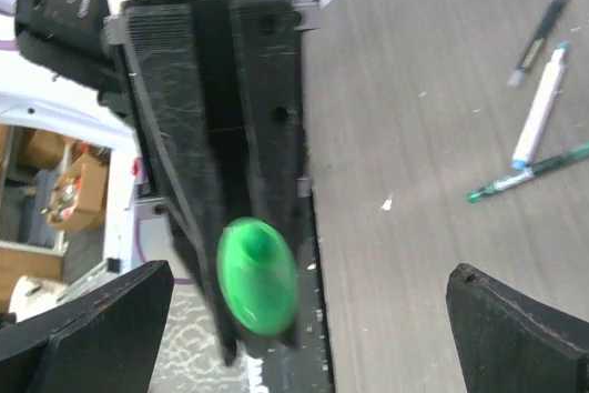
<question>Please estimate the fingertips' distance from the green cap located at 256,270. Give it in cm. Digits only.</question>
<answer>4.9</answer>
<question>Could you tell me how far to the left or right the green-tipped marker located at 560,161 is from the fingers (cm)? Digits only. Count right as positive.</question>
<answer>+20.1</answer>
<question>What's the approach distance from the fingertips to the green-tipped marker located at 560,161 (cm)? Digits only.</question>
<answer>19.4</answer>
